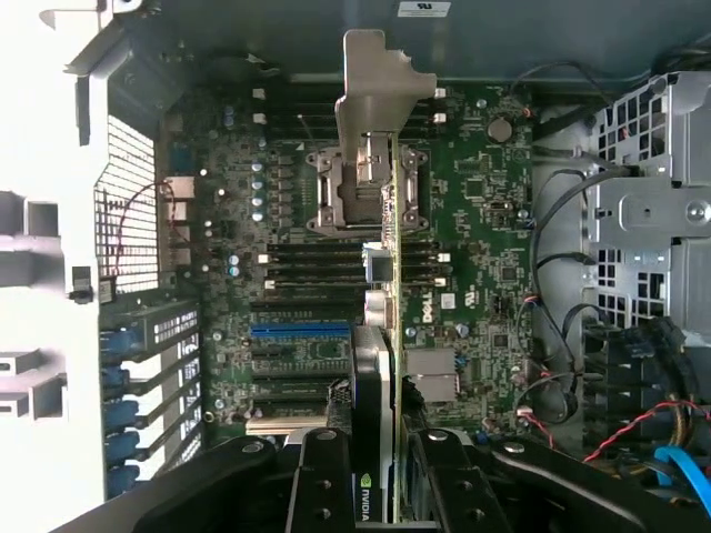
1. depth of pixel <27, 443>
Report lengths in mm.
386
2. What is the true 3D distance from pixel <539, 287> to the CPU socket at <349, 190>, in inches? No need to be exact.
7
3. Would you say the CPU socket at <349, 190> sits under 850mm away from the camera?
yes
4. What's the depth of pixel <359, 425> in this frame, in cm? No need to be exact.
13
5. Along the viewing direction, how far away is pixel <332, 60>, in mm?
334
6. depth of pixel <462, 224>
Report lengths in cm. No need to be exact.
38
